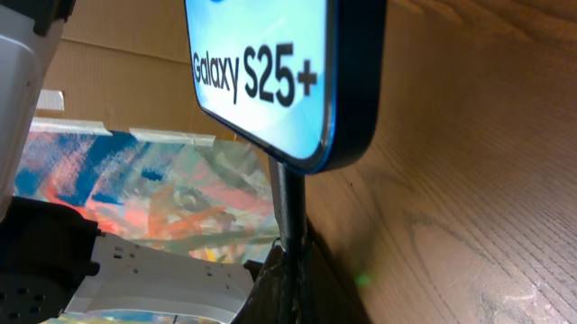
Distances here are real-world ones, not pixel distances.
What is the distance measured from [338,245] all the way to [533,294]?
0.267 m

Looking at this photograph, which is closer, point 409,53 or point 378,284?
point 409,53

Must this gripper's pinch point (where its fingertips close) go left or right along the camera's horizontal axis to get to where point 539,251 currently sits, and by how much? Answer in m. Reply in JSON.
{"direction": "right", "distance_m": 0.208}

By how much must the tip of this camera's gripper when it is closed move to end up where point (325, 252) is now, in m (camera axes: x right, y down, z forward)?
(0.069, 0.126, 0.417)

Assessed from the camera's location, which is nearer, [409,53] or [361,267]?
[409,53]

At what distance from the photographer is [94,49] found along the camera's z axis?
0.659 m

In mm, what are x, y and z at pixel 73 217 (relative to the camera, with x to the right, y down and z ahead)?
(-215, 57, 294)

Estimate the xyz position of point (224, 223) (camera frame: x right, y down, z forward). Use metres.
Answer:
(-0.235, 0.240, 1.114)

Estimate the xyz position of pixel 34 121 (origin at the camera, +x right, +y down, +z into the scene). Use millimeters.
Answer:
(-619, -96, 714)

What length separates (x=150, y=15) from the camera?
0.656 meters

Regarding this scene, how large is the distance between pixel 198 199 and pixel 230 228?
0.201 meters

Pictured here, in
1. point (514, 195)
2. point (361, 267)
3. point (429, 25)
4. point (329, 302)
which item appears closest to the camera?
point (329, 302)

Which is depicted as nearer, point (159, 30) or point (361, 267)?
point (361, 267)

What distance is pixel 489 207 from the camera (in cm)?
27.4

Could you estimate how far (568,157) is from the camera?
225mm

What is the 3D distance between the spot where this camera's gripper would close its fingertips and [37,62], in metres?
0.196

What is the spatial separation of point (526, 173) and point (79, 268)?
0.401 meters

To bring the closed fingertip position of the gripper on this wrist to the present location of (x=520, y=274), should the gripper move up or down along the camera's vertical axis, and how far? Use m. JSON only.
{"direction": "down", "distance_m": 0.063}

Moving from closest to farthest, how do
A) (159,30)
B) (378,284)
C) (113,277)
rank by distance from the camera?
(113,277) < (378,284) < (159,30)

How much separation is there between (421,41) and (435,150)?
5.38 inches

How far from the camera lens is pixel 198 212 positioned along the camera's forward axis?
104.2 cm

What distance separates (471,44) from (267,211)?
36.96 inches

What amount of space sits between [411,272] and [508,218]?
13.1 cm

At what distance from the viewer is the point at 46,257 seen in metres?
0.249

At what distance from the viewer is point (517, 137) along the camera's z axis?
25.7cm

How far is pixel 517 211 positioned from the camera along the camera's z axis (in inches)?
9.97

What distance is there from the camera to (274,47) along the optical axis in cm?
4.2
